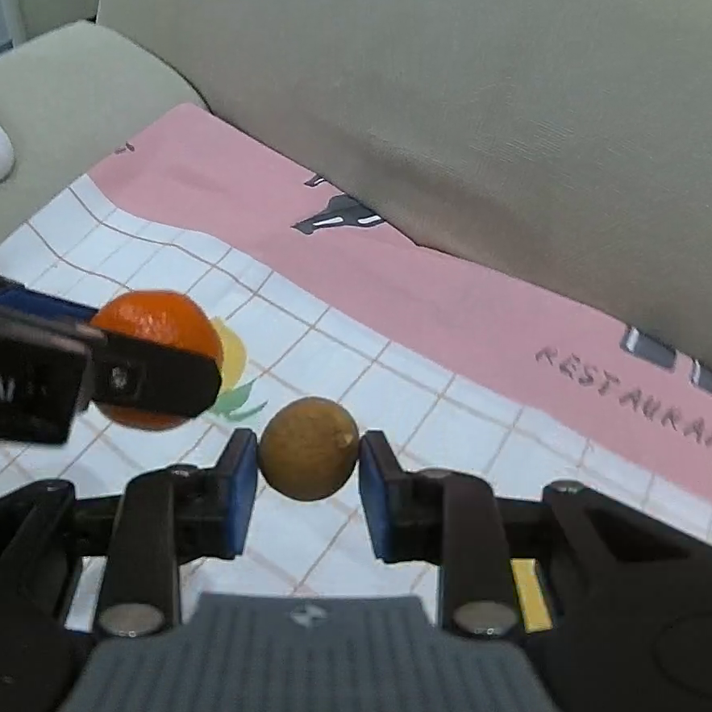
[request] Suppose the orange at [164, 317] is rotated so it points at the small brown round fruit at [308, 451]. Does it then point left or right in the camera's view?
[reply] right
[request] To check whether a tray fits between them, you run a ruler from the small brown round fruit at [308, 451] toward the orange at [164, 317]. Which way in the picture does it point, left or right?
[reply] left
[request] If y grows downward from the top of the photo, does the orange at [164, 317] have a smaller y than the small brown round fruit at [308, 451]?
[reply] yes
